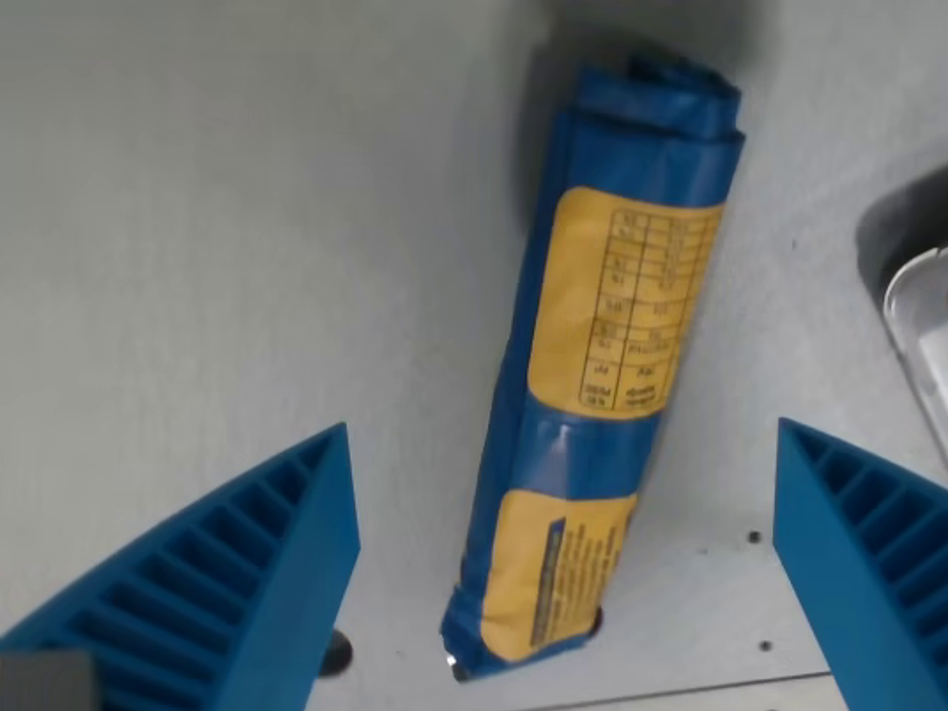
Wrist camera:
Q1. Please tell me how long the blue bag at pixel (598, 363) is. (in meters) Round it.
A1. 0.14 meters

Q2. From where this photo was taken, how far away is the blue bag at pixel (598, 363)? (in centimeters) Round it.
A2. 23 centimeters

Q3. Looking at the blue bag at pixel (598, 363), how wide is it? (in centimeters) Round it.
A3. 4 centimeters

